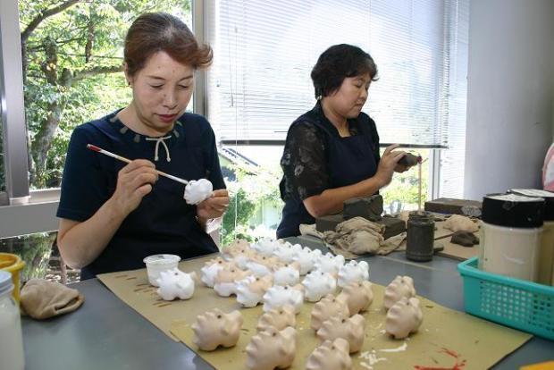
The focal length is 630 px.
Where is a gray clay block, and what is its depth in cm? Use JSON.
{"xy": [364, 207], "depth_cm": 158.7}
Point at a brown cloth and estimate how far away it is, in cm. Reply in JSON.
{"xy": [48, 298], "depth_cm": 106.6}
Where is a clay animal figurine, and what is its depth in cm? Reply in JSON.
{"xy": [216, 329], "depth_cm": 94.8}
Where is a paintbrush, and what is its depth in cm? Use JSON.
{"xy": [129, 161], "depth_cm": 136.7}
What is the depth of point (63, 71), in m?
1.935
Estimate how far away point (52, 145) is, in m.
1.939
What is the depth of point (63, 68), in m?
1.932
